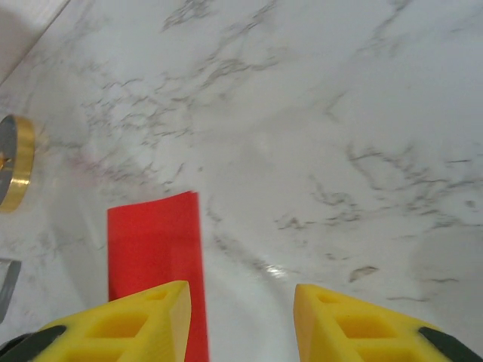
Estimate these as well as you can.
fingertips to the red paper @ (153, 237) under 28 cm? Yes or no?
yes

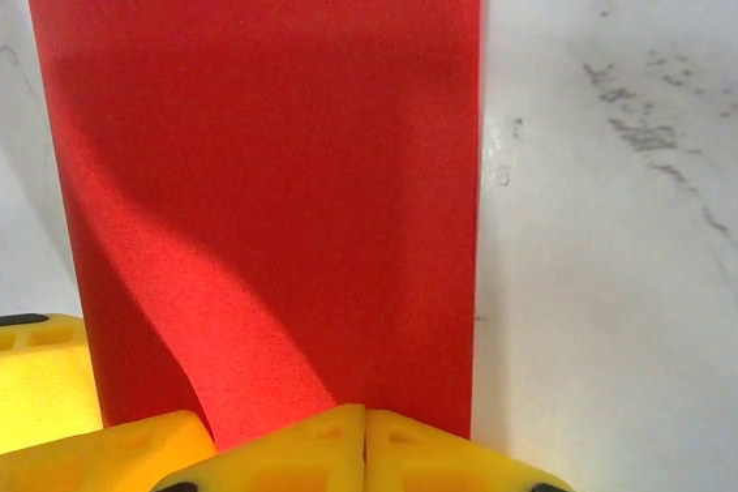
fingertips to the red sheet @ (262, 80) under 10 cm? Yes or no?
yes

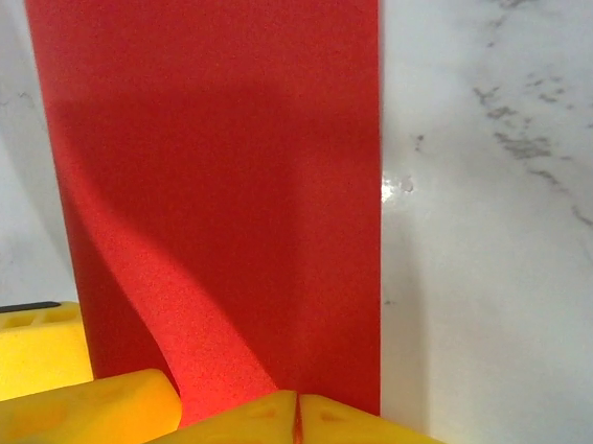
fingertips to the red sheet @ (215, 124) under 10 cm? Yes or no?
yes

